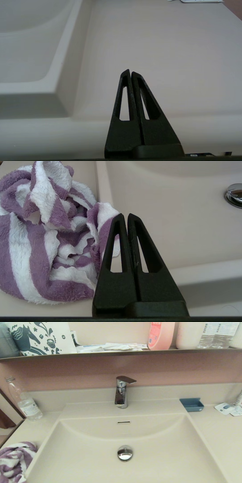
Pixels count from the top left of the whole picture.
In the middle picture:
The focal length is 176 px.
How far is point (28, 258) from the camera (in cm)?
18.5
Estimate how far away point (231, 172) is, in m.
0.403
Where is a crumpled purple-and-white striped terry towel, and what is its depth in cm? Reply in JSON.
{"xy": [40, 236], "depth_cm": 20.0}
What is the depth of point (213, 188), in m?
0.378
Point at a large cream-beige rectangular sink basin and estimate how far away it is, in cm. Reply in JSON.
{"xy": [179, 217], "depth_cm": 32.6}
